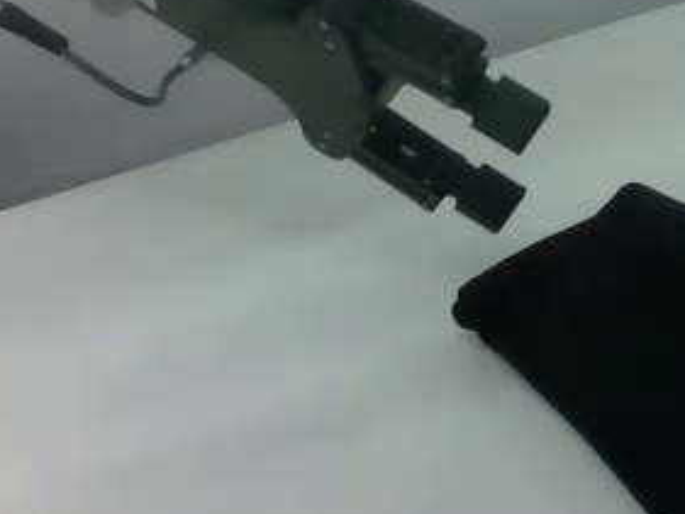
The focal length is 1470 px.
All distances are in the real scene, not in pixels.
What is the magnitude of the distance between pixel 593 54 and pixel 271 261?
0.261 metres

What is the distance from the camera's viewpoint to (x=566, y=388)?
45.1 cm

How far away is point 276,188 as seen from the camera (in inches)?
28.02

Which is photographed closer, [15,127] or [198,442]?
[198,442]

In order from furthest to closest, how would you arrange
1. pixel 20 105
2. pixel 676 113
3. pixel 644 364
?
pixel 20 105, pixel 676 113, pixel 644 364

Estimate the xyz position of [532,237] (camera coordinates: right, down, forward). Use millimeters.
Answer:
(76, -8, 586)

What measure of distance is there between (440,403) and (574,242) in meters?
0.094

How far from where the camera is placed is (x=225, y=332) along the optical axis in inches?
22.56

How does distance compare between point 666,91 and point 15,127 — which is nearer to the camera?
point 666,91

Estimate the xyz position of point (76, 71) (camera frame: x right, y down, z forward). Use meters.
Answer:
(-0.148, -0.104, 0.836)

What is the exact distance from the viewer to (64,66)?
832 mm

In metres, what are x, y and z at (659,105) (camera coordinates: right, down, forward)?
(0.151, -0.072, 0.695)

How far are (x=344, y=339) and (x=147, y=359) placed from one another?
7.9cm

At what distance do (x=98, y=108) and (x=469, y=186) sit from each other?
0.382 m

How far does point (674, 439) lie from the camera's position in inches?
16.42

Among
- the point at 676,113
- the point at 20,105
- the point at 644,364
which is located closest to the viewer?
the point at 644,364

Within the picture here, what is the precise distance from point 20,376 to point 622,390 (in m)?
0.247

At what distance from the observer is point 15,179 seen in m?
0.846

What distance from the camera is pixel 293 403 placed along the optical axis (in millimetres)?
507

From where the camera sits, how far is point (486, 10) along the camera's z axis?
881 mm

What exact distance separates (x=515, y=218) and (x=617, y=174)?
0.171ft

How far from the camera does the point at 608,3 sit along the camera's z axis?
901 mm

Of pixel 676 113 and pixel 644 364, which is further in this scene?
pixel 676 113
